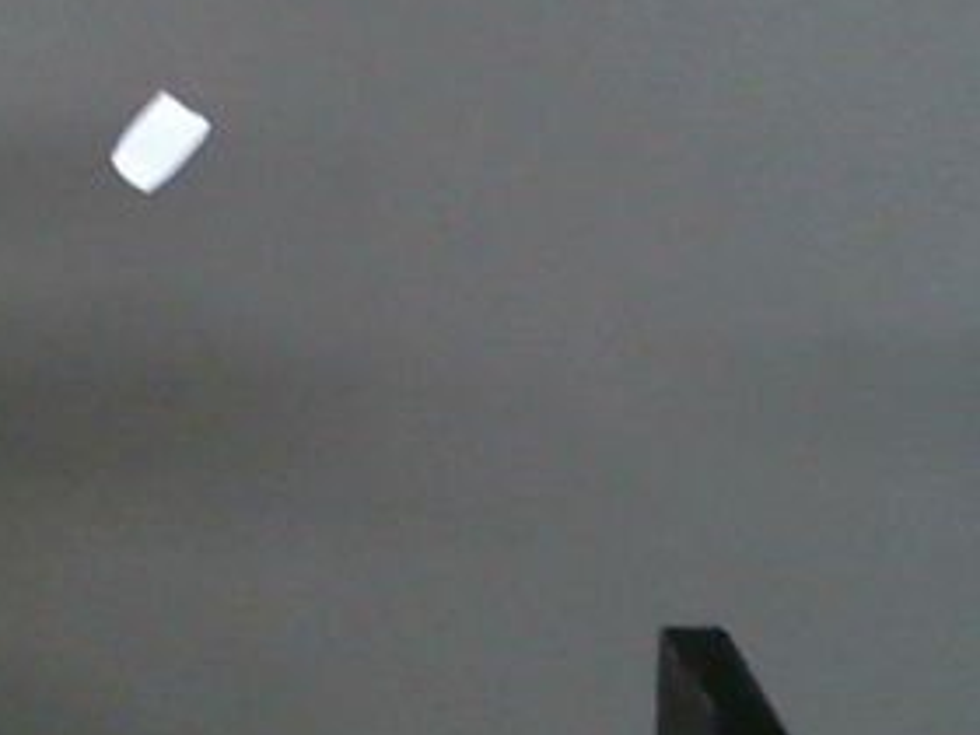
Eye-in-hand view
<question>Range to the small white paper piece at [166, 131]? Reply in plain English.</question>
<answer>That's 40.9 centimetres.</answer>
